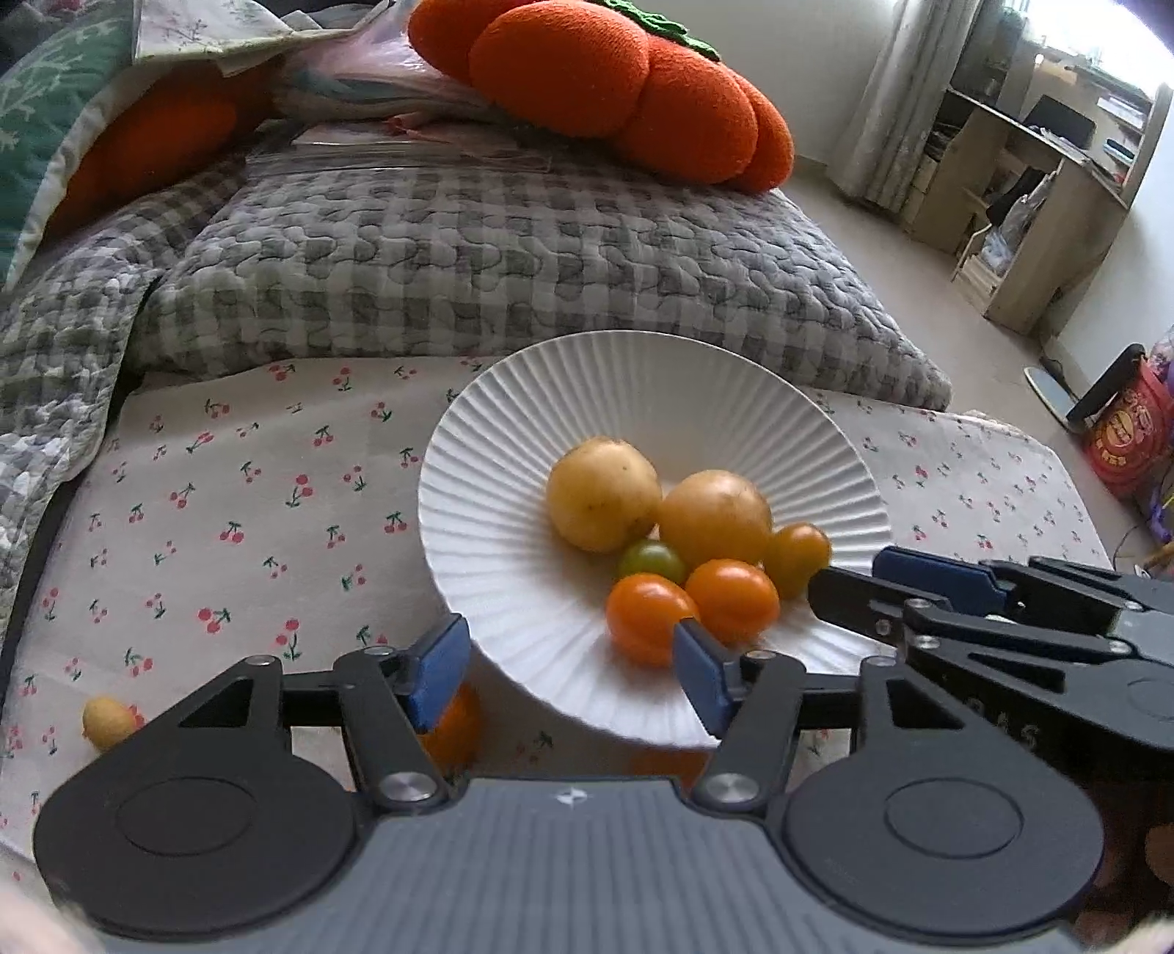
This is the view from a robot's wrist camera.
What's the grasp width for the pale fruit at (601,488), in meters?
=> Looks like 0.049 m.
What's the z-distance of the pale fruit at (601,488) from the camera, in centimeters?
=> Looks like 22.0 cm.
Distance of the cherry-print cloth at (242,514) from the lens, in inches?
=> I'd estimate 9.4 in.
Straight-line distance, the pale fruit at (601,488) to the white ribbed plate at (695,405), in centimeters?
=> About 9.5 cm.
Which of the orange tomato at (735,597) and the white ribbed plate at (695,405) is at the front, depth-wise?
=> The orange tomato is in front.
